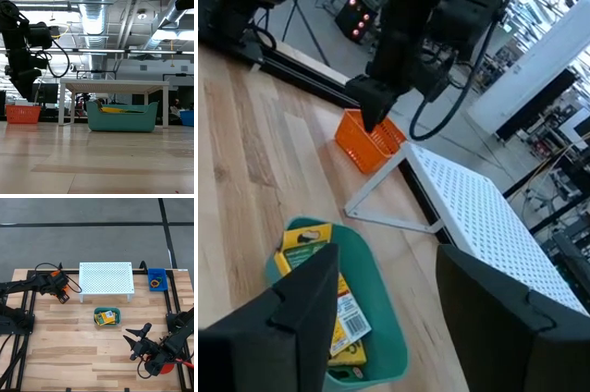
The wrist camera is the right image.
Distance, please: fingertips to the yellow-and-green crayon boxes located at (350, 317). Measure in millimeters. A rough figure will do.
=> 238
